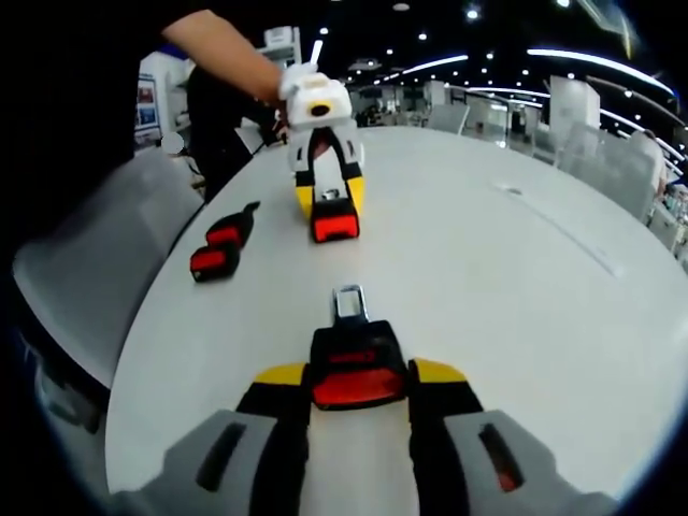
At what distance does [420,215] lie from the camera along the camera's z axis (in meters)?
0.278

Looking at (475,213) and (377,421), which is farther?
(475,213)

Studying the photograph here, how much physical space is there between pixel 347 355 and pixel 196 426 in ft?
0.385

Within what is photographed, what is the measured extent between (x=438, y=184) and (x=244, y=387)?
0.405 metres

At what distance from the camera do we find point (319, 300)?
17.8 centimetres

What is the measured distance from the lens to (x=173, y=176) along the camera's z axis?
35.1cm

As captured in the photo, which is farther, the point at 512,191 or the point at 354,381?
the point at 512,191

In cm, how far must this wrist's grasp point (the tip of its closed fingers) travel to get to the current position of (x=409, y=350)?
3.4

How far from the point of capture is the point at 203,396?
0.363 ft

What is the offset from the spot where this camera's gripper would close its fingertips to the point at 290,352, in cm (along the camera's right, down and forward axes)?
(-4.5, -0.2, 1.6)

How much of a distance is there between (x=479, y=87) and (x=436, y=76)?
119.5 centimetres

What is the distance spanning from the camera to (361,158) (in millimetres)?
262

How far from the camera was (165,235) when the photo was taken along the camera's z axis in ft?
0.973

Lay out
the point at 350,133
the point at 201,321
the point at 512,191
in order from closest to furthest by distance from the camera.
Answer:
the point at 201,321, the point at 350,133, the point at 512,191

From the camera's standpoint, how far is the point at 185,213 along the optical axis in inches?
14.37

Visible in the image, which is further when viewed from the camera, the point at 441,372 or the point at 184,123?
the point at 184,123

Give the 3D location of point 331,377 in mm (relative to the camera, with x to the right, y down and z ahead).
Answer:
(-10, 54, 97)

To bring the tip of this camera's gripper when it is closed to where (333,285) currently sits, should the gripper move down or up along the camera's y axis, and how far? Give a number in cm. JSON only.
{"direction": "up", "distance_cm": 4.3}

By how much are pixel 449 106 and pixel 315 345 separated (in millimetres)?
1787

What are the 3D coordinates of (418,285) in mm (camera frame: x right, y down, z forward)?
(55, 18, 180)

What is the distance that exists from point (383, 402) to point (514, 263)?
187 mm

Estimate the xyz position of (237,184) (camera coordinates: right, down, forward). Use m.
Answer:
(-0.308, -0.213, 0.528)

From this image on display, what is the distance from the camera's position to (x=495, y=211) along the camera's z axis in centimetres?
27.9

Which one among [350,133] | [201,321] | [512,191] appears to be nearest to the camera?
[201,321]

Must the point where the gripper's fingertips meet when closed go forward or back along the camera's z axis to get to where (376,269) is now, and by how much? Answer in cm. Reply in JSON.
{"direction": "forward", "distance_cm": 7.7}

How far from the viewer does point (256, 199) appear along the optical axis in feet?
1.287

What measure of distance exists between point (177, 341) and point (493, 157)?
2.876 ft
